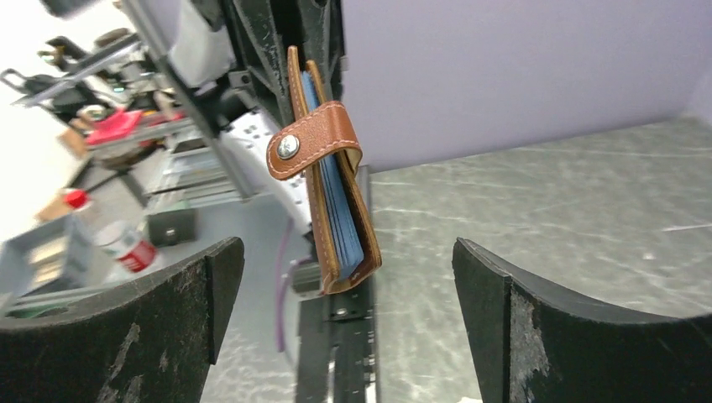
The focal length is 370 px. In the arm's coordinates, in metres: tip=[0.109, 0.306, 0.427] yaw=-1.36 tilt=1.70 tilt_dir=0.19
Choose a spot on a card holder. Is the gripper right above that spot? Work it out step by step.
Card holder: pixel (312, 132)
Where the gripper would land: (348, 245)
Gap right in the image ≈ -0.004 m
Gap up in the image ≈ 0.019 m
Image right, in the arm's axes = (cos(yaw), sin(yaw)) = (cos(-1.36), sin(-1.36)) = (0.209, -0.978)
Image up, in the arm's axes = (-sin(yaw), cos(yaw)) = (0.978, 0.209)
Move = gap right · image right + gap up · image up = -0.004 · (0.209, -0.978) + 0.019 · (0.978, 0.209) = (0.018, 0.008) m
New position = tip + move = (0.109, 0.306) + (0.018, 0.008) = (0.127, 0.314) m
Distance to move = √(0.018² + 0.008²) = 0.01970 m
Lined up (within 0.02 m)? 0.01970 < 0.02, so yes
